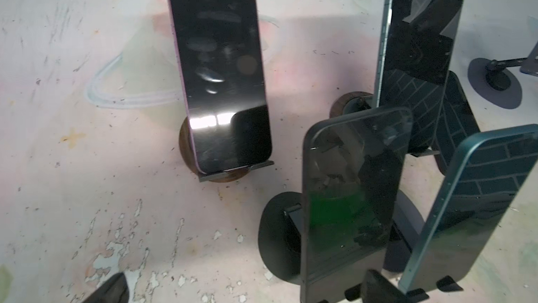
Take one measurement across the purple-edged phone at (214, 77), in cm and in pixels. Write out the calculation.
True size: about 7.0 cm
Opposite edges: (181, 80), (264, 74)
Apparent size = sqrt((264 - 181)^2 + (80 - 74)^2) = 83 px
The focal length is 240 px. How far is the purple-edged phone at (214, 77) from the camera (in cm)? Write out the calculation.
Depth = focal length * true size / apparent size = 240 * 7.0 / 83 = 20.2 cm
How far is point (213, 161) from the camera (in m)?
0.21
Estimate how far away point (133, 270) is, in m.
0.22
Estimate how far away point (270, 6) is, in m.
0.37
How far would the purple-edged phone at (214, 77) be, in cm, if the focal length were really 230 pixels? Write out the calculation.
Depth = focal length * true size / apparent size = 230 * 7.0 / 83 = 19.4 cm
